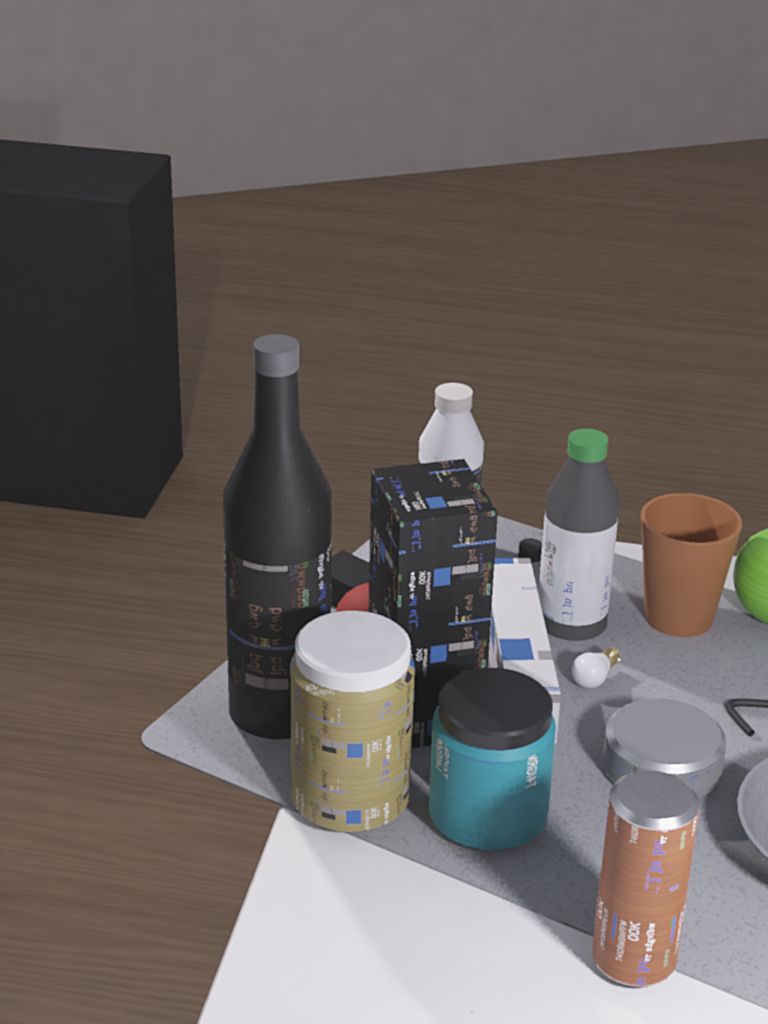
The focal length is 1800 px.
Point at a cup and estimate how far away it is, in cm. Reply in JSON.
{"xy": [686, 567], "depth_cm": 139.9}
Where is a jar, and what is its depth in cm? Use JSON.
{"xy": [351, 721], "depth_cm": 117.6}
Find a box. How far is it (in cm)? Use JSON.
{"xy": [433, 572], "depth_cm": 123.7}
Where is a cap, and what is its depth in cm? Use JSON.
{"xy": [530, 549], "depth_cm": 152.9}
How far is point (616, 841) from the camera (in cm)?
106.6
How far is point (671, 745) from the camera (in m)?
1.266
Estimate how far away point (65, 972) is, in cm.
197.2
